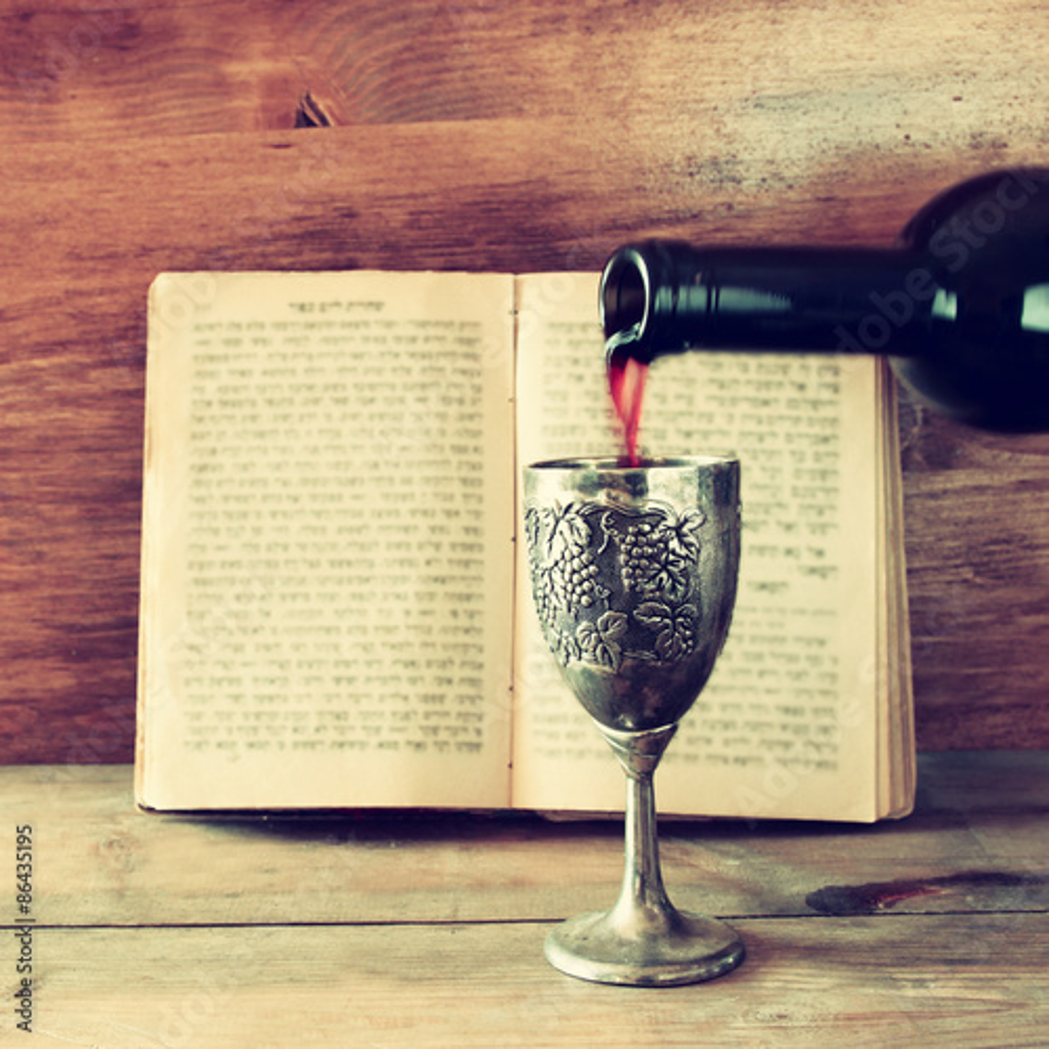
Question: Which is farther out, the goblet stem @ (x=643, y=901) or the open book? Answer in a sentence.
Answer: Between the goblet stem @ (x=643, y=901) and the open book, the greater distance from the camera belongs to the open book.

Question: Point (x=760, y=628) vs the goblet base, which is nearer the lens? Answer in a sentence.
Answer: Between point (x=760, y=628) and the goblet base, the lens is nearest to the goblet base.

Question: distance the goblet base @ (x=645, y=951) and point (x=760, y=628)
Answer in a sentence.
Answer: distance from the goblet base @ (x=645, y=951) to point (x=760, y=628) is roughly 5.8 in

